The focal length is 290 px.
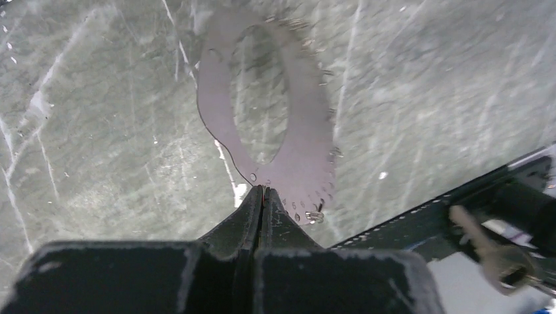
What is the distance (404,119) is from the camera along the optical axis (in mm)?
328

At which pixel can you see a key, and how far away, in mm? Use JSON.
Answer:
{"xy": [490, 253], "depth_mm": 157}

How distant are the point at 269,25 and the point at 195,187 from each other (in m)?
0.16

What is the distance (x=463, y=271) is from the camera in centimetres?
49.0

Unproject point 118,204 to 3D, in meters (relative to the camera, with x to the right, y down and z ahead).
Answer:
(-0.145, 0.043, 0.258)

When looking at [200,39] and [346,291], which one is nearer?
[346,291]

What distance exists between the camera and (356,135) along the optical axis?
314 mm

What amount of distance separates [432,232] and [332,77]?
295 millimetres

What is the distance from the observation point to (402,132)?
33.4 centimetres

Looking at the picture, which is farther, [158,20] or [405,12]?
[405,12]

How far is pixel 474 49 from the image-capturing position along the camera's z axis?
1.061 feet

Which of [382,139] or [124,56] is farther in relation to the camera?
[382,139]

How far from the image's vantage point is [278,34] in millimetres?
248

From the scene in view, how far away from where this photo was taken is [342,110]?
297mm

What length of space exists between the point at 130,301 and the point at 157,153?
0.24 m

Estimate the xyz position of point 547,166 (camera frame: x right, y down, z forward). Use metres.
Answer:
(0.424, 0.016, 0.447)

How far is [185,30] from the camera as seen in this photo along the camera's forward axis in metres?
0.22

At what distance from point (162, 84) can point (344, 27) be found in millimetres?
170
